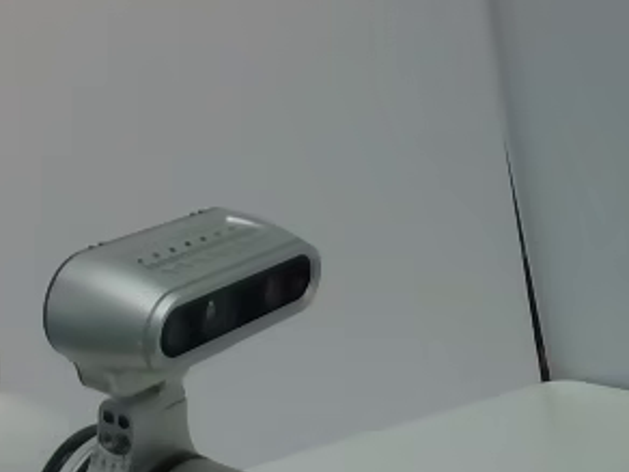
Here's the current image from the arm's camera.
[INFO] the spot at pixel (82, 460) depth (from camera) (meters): 0.43
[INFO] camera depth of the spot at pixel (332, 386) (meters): 0.91
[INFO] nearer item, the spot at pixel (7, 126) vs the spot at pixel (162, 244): spot at pixel (162, 244)
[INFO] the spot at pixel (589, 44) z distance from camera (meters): 0.86
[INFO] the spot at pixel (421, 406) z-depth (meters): 0.94
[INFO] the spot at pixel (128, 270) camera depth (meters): 0.39
